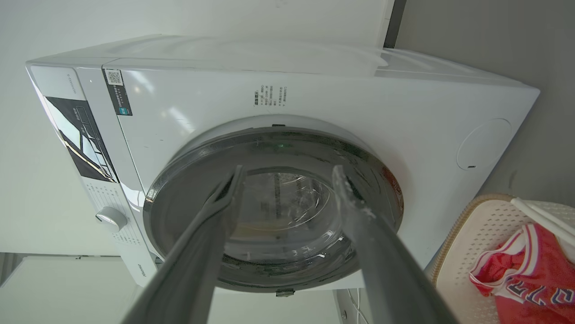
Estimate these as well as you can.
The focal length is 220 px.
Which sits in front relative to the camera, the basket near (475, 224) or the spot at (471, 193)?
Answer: basket near (475, 224)
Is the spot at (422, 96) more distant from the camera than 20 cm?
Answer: yes
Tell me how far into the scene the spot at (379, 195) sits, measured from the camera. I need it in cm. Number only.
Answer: 39.7
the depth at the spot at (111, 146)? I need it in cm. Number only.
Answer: 35.9
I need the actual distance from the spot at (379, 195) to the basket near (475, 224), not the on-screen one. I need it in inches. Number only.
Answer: 7.6
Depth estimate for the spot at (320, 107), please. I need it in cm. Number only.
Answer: 35.4
